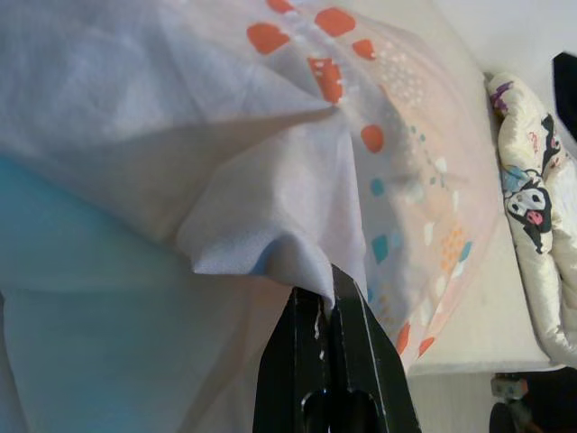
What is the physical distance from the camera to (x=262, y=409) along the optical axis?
66mm

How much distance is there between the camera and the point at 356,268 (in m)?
0.11

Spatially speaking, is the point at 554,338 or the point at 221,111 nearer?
the point at 221,111

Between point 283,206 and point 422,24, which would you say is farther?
point 422,24

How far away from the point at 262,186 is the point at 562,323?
3.492 ft

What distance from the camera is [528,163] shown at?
925 mm

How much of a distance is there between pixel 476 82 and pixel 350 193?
3.626ft

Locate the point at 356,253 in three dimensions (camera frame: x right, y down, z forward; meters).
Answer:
(0.020, 0.011, 0.113)

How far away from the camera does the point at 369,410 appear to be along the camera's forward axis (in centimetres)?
6.5

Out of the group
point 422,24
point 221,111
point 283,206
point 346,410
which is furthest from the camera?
point 422,24

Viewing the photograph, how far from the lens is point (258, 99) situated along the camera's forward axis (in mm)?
127

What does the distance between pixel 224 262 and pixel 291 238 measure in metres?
0.02

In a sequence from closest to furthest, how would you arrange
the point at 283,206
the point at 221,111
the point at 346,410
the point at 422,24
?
the point at 346,410 → the point at 283,206 → the point at 221,111 → the point at 422,24

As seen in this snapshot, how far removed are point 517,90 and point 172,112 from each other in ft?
3.74

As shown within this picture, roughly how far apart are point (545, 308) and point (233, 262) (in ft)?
3.35

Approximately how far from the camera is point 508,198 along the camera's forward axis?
0.92m

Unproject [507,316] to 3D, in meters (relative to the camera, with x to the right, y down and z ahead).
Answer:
(0.476, 0.218, 0.801)

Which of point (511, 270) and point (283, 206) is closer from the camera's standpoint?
point (283, 206)

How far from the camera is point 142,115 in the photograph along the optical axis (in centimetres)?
11.7

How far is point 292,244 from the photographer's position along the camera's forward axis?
0.08m

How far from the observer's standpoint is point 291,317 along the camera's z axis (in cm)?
7.9

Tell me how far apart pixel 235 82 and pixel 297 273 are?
73 millimetres

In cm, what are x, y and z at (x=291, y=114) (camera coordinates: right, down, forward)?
(0.1, -3.6, 13.0)
